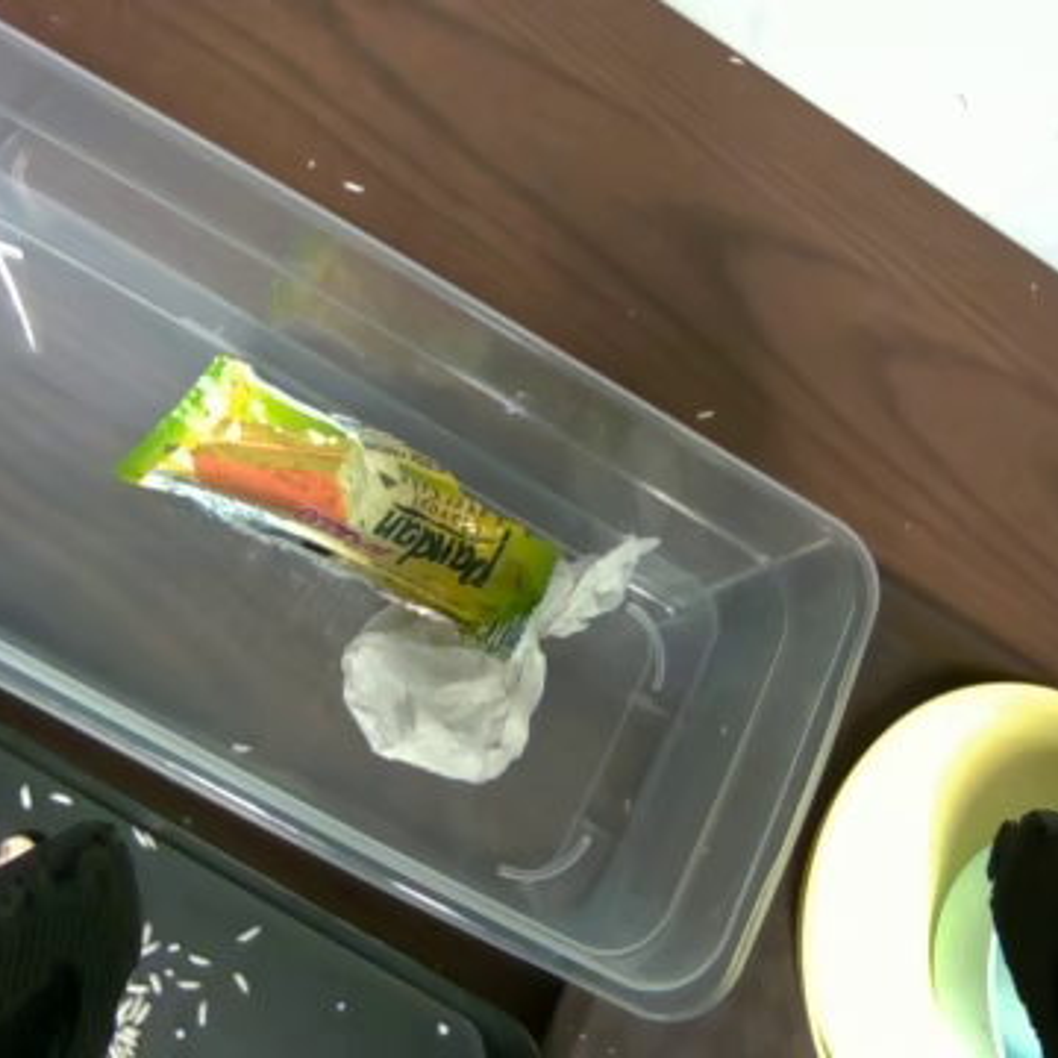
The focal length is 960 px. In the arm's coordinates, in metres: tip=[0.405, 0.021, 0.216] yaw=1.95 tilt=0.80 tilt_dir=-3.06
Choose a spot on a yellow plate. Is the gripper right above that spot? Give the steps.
Yellow plate: pixel (1000, 750)
Spot straight below the gripper: (384, 845)
Gap right in the picture ≈ 0.234 m
Gap up in the picture ≈ 0.032 m
Picture right, in the arm's axes = (cos(yaw), sin(yaw)) = (cos(1.95), sin(1.95)) = (-0.370, 0.929)
Picture up, in the arm's axes = (-sin(yaw), cos(yaw)) = (-0.929, -0.370)
Move = gap right × picture right + gap up × picture up = 0.234 × (-0.370, 0.929) + 0.032 × (-0.929, -0.370) = (-0.116, 0.206) m
New position = tip + move = (0.405, 0.021) + (-0.116, 0.206) = (0.289, 0.227) m
Distance to move = √((-0.116)² + 0.206²) = 0.236 m
Lined up (within 0.02 m)? 0.236 ≥ 0.02, so no
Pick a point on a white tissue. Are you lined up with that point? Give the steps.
White tissue: pixel (445, 700)
Spot straight below the gripper: (384, 845)
Gap right in the picture ≈ 0.023 m
Gap up in the picture ≈ 0.041 m
Picture right, in the arm's axes = (cos(yaw), sin(yaw)) = (cos(1.95), sin(1.95)) = (-0.370, 0.929)
Picture up, in the arm's axes = (-sin(yaw), cos(yaw)) = (-0.929, -0.370)
Move = gap right × picture right + gap up × picture up = 0.023 × (-0.370, 0.929) + 0.041 × (-0.929, -0.370) = (-0.047, 0.006) m
New position = tip + move = (0.405, 0.021) + (-0.047, 0.006) = (0.358, 0.027) m
Distance to move = √((-0.047)² + 0.006²) = 0.047 m
Lined up (within 0.02 m)? 0.047 ≥ 0.02, so no
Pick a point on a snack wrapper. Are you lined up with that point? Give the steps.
Snack wrapper: pixel (327, 483)
Spot straight below the gripper: (384, 845)
Gap right in the picture ≈ -0.017 m
Gap up in the picture ≈ 0.107 m
Picture right, in the arm's axes = (cos(yaw), sin(yaw)) = (cos(1.95), sin(1.95)) = (-0.370, 0.929)
Picture up, in the arm's axes = (-sin(yaw), cos(yaw)) = (-0.929, -0.370)
Move = gap right × picture right + gap up × picture up = -0.017 × (-0.370, 0.929) + 0.107 × (-0.929, -0.370) = (-0.093, -0.055) m
New position = tip + move = (0.405, 0.021) + (-0.093, -0.055) = (0.312, -0.034) m
Distance to move = √((-0.093)² + (-0.055)²) = 0.108 m
Lined up (within 0.02 m)? 0.108 ≥ 0.02, so no
